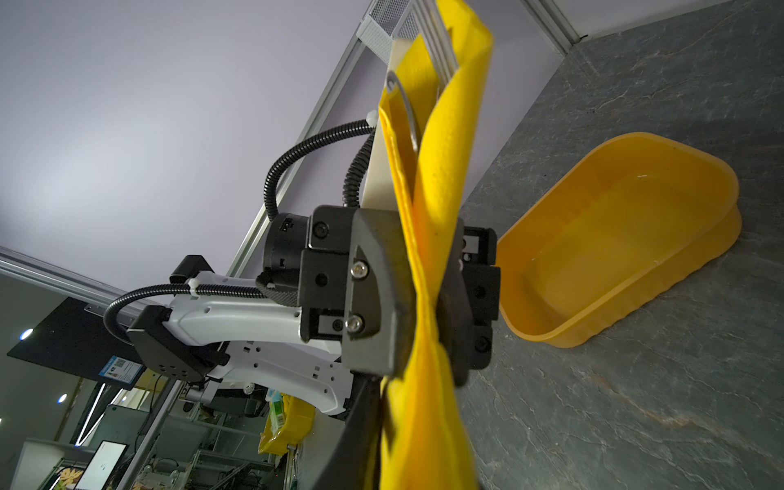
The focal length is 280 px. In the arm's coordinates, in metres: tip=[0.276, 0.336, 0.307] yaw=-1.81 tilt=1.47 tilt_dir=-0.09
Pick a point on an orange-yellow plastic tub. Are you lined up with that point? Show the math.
Orange-yellow plastic tub: at (615, 237)
Spot straight below the gripper: below the image
Gap right in the image ≈ 0.076 m
Gap up in the image ≈ 0.226 m
Image right, in the arm's axes = (cos(yaw), sin(yaw)) = (cos(-1.81), sin(-1.81)) = (-0.237, -0.972)
Image up, in the arm's axes = (-sin(yaw), cos(yaw)) = (0.972, -0.237)
Move = gap right * image right + gap up * image up = 0.076 * (-0.237, -0.972) + 0.226 * (0.972, -0.237) = (0.202, -0.127) m
Goal = tip + move = (0.276, 0.336) + (0.202, -0.127) = (0.478, 0.209) m
Distance to move = sqrt(0.202^2 + (-0.127)^2) = 0.239 m
Lined up (within 0.02 m)? 0.239 >= 0.02, so no
